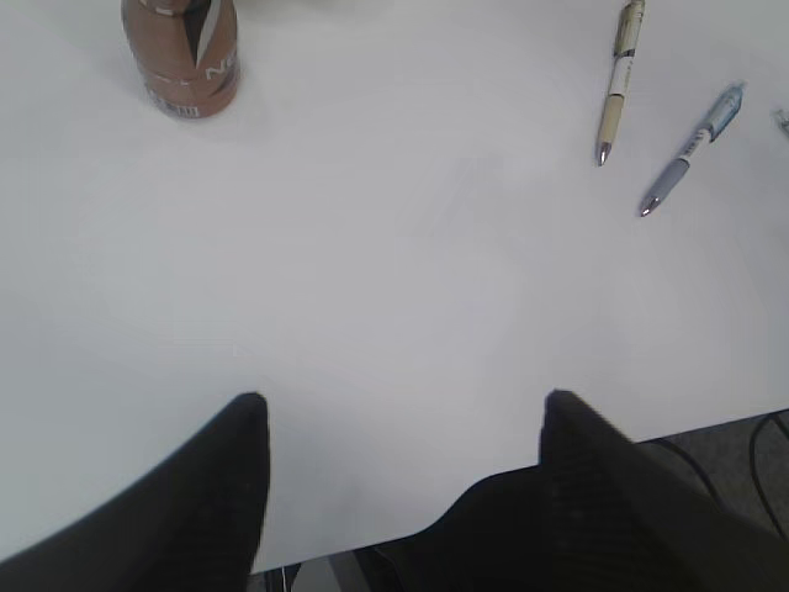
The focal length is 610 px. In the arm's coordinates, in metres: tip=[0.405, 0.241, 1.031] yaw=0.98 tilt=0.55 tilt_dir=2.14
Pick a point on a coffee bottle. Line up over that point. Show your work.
Coffee bottle: at (185, 40)
Going straight down, the gripper lands at: (300, 380)
Gap right in the image ≈ -0.066 m
Gap up in the image ≈ 0.167 m
Image right, in the arm's axes = (cos(yaw), sin(yaw)) = (cos(0.98), sin(0.98)) = (0.557, 0.830)
Image up, in the arm's axes = (-sin(yaw), cos(yaw)) = (-0.830, 0.557)
Move = gap right × image right + gap up × image up = -0.066 × (0.557, 0.830) + 0.167 × (-0.830, 0.557) = (-0.175, 0.038) m
Goal = tip + move = (0.405, 0.241) + (-0.175, 0.038) = (0.230, 0.279) m
Distance to move = √((-0.175)² + 0.038²) = 0.179 m
Lined up before moving (within 0.02 m)? 0.179 ≥ 0.02, so no
